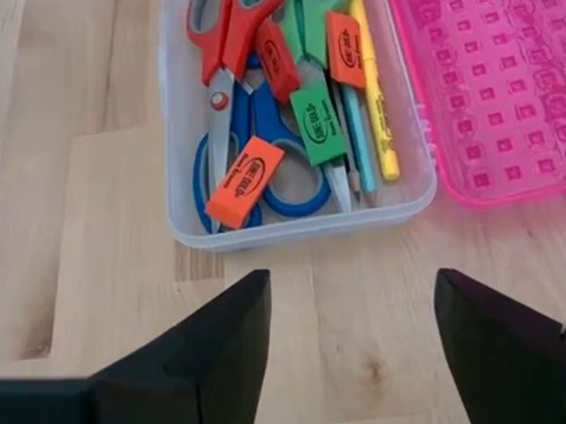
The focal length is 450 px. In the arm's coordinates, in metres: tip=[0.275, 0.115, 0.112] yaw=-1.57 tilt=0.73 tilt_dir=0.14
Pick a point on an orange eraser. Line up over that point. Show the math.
Orange eraser: pixel (248, 177)
Spot straight below the gripper: (358, 335)
Error right in the image ≈ -0.054 m
Error up in the image ≈ 0.077 m
Image right, in the arm's axes = (cos(yaw), sin(yaw)) = (cos(-1.57), sin(-1.57)) = (0.001, -1.000)
Image up, in the arm's axes = (-sin(yaw), cos(yaw)) = (1.000, 0.001)
Move = error right × image right + error up × image up = -0.054 × (0.001, -1.000) + 0.077 × (1.000, 0.001) = (0.077, 0.054) m
Target = tip + move = (0.275, 0.115) + (0.077, 0.054) = (0.352, 0.169) m
Length of the move = √(0.077² + 0.054²) = 0.094 m
Lined up before the move (within 0.02 m)? 0.094 ≥ 0.02, so no
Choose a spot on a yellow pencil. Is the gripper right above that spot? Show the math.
Yellow pencil: pixel (388, 159)
Spot straight below the gripper: (358, 335)
Error right in the image ≈ 0.019 m
Error up in the image ≈ 0.091 m
Image right, in the arm's axes = (cos(yaw), sin(yaw)) = (cos(-1.57), sin(-1.57)) = (0.001, -1.000)
Image up, in the arm's axes = (-sin(yaw), cos(yaw)) = (1.000, 0.001)
Move = error right × image right + error up × image up = 0.019 × (0.001, -1.000) + 0.091 × (1.000, 0.001) = (0.091, -0.019) m
Target = tip + move = (0.275, 0.115) + (0.091, -0.019) = (0.366, 0.096) m
Length of the move = √(0.091² + (-0.019)²) = 0.093 m
Lined up (within 0.02 m)? 0.093 ≥ 0.02, so no
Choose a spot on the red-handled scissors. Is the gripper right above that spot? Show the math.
Red-handled scissors: pixel (225, 38)
Spot straight below the gripper: (358, 335)
Error right in the image ≈ -0.075 m
Error up in the image ≈ 0.173 m
Image right, in the arm's axes = (cos(yaw), sin(yaw)) = (cos(-1.57), sin(-1.57)) = (0.001, -1.000)
Image up, in the arm's axes = (-sin(yaw), cos(yaw)) = (1.000, 0.001)
Move = error right × image right + error up × image up = -0.075 × (0.001, -1.000) + 0.173 × (1.000, 0.001) = (0.173, 0.075) m
Target = tip + move = (0.275, 0.115) + (0.173, 0.075) = (0.448, 0.190) m
Length of the move = √(0.173² + 0.075²) = 0.189 m
Lined up (within 0.02 m)? 0.189 ≥ 0.02, so no
